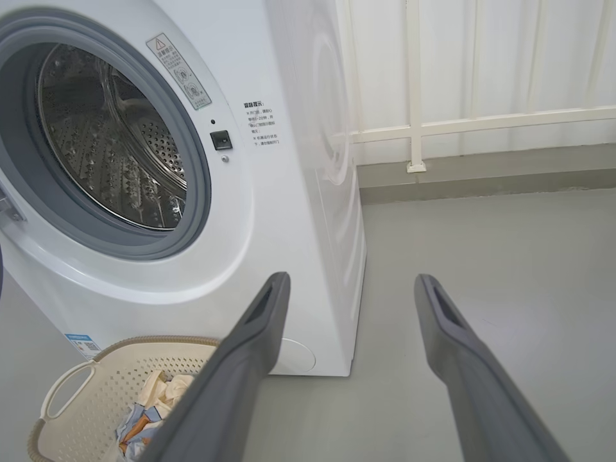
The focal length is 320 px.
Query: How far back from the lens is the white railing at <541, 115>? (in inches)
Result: ~37 inches.
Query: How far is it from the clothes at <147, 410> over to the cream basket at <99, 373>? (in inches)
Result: ~4 inches.
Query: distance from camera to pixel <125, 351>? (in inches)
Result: ~24 inches.
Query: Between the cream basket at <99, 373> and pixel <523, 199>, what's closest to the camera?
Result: The cream basket at <99, 373>.
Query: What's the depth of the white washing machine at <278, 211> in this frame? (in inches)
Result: ~15 inches.
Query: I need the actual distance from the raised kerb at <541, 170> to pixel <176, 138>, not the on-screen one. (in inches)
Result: ~43 inches.
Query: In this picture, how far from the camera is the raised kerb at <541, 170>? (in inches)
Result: ~38 inches.
